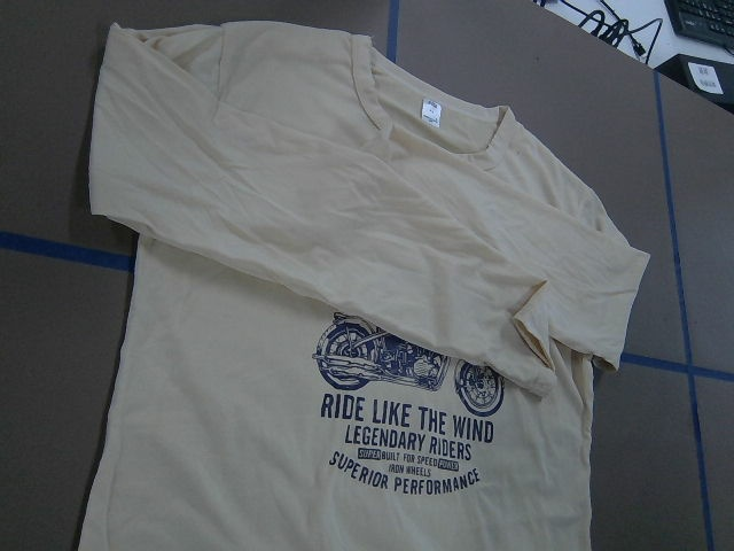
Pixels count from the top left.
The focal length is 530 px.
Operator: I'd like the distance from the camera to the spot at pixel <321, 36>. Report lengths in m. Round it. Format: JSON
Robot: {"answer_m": 0.46}
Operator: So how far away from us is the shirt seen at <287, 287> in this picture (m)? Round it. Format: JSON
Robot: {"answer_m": 0.38}
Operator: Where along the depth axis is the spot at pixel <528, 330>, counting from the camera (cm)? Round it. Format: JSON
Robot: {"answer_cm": 48}
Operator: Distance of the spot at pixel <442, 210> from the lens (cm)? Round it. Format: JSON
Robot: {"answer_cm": 47}
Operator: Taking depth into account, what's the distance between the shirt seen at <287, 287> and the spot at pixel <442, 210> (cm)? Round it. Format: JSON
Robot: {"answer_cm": 16}
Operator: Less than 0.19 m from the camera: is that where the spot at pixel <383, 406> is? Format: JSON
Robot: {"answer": false}
